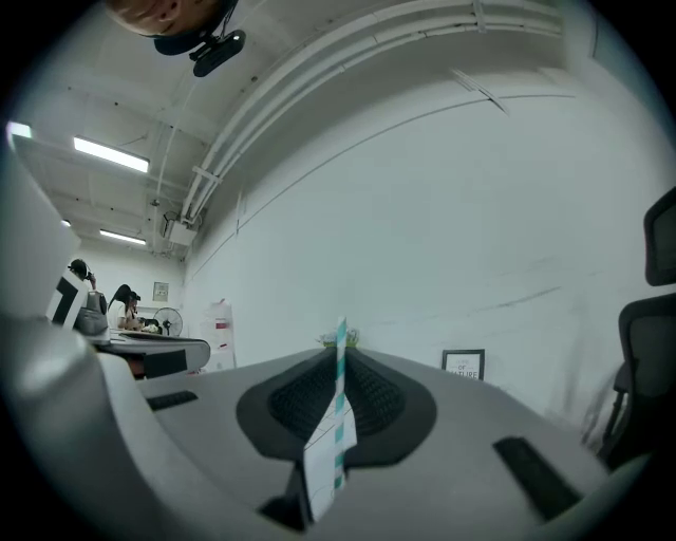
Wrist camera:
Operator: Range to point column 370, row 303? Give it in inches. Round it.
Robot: About 29 inches
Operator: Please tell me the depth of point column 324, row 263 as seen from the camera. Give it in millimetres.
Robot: About 926 millimetres
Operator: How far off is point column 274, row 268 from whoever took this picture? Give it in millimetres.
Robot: About 1188 millimetres
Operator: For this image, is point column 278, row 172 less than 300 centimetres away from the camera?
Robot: Yes
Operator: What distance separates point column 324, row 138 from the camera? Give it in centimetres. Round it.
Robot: About 118 centimetres
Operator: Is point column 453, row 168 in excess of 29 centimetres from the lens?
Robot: Yes
